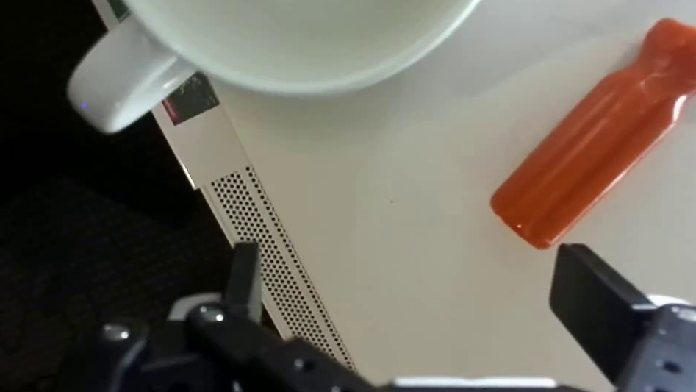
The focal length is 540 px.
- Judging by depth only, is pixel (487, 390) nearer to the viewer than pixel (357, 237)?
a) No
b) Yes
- b
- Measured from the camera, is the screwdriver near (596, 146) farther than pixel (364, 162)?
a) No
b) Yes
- a
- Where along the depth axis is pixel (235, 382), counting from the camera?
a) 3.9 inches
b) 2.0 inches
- a
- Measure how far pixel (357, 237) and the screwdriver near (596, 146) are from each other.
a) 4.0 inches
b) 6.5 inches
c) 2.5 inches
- a
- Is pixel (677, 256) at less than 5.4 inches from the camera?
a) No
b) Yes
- a
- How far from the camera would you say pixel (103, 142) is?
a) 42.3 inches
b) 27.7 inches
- a
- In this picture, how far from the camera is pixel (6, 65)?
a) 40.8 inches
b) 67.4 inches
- a
